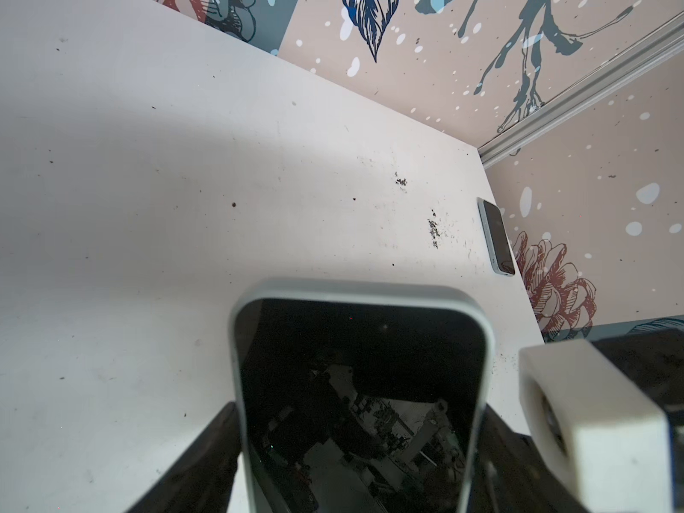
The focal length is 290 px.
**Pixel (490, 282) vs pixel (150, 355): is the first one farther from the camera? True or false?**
true

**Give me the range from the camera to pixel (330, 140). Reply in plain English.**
Pixel (330, 140) sits 382 millimeters from the camera.

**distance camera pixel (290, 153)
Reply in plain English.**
The depth of pixel (290, 153) is 335 millimeters.

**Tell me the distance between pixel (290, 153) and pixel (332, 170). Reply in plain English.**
As the crow flies, pixel (290, 153) to pixel (332, 170) is 58 millimeters.

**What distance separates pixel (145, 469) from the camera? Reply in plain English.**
Pixel (145, 469) lies at roughly 187 millimeters from the camera.

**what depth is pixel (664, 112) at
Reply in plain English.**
From the viewpoint of this photo, pixel (664, 112) is 478 millimeters away.

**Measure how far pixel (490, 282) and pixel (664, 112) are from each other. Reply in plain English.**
Measured in 3D, the distance from pixel (490, 282) to pixel (664, 112) is 407 millimeters.

